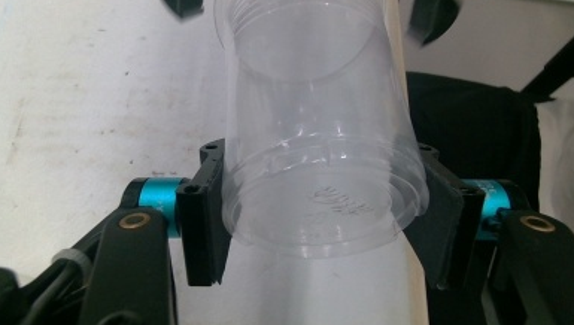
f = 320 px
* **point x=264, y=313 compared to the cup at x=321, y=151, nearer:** the cup at x=321, y=151
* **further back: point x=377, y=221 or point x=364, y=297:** point x=364, y=297
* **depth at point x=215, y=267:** 8.7 centimetres
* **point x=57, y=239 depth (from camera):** 19.6 centimetres
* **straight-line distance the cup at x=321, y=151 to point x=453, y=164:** 30.5 centimetres
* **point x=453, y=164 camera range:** 33.4 centimetres
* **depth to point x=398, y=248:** 20.5 centimetres
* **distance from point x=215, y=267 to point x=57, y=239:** 16.4 centimetres
